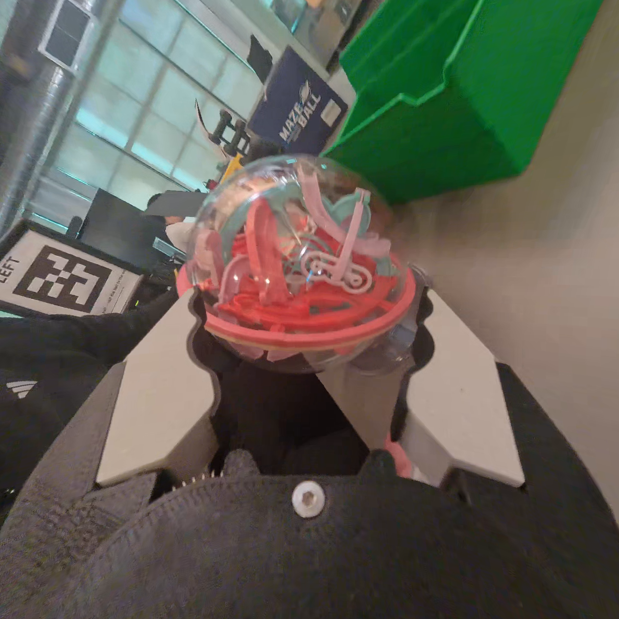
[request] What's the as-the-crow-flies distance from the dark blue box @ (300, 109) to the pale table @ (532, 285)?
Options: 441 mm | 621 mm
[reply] 621 mm
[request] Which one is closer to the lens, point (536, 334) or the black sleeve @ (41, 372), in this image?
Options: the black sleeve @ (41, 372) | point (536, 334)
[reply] point (536, 334)
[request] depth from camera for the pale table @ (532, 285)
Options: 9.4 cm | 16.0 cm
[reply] 16.0 cm
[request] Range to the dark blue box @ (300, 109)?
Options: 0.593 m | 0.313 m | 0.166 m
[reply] 0.593 m
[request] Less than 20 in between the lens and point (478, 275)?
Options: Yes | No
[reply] Yes
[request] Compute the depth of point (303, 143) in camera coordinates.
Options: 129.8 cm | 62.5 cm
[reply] 62.5 cm
